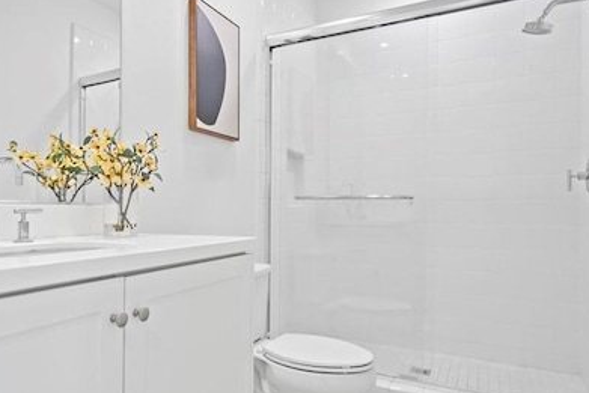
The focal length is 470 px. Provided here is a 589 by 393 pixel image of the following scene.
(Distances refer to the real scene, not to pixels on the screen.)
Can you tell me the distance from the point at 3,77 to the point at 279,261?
5.80ft

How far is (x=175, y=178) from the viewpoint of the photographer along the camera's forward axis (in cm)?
184

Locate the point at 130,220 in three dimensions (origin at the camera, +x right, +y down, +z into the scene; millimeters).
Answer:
(-571, 84, 1579)

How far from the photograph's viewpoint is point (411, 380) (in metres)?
2.34

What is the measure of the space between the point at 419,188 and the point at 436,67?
694 mm

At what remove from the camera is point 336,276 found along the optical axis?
2827 mm

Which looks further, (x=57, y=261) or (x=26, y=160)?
(x=26, y=160)

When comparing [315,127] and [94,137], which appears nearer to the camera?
[94,137]

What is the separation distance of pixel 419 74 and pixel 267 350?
5.90 ft

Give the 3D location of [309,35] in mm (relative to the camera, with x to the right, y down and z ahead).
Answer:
(70, -878, 2628)

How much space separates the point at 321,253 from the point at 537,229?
1.14 metres

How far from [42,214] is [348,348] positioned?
1.28m

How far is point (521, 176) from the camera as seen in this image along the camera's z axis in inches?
108

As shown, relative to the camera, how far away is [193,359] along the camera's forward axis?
109cm

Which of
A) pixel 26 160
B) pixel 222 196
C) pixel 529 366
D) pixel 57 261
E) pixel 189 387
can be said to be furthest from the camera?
pixel 529 366

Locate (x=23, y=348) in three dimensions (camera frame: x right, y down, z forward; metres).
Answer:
(-0.41, 0.23, 0.67)

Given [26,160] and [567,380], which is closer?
[26,160]

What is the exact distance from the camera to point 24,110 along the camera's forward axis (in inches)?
49.5

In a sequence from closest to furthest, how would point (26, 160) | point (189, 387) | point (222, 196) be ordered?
point (189, 387) → point (26, 160) → point (222, 196)

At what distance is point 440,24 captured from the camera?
282 cm

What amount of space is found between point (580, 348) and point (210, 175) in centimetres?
205

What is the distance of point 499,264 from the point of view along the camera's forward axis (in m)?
2.79

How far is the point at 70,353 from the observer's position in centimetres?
75
